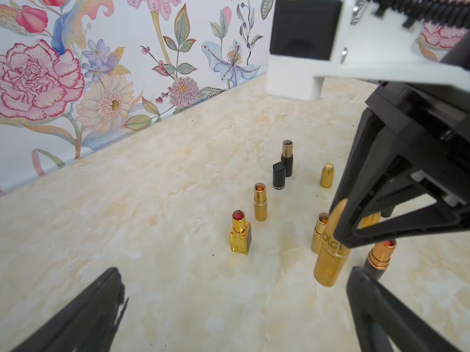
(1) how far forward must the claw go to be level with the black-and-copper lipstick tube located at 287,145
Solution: roughly 11.3 inches
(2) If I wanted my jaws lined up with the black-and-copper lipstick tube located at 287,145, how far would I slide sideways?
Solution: right 3.5 inches
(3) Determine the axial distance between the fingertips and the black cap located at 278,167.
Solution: roughly 10.2 inches
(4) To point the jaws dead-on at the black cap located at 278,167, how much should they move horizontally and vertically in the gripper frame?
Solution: right 2.7 inches; down 4.1 inches
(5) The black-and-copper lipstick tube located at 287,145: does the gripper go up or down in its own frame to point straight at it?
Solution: down
